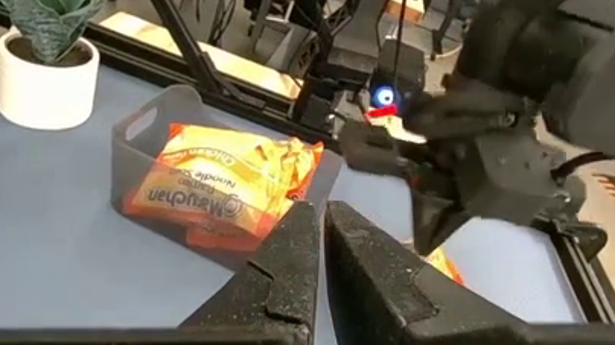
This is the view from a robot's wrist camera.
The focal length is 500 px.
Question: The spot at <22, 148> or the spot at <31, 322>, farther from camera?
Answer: spot at <22, 148>

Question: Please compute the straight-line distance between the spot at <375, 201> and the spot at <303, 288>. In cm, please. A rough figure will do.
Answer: 55

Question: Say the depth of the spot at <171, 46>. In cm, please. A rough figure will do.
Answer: 75

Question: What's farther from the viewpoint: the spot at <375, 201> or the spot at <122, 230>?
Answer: spot at <375, 201>

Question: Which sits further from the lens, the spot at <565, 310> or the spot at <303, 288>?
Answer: spot at <565, 310>

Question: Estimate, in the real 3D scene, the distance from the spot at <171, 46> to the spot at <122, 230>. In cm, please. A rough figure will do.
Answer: 40

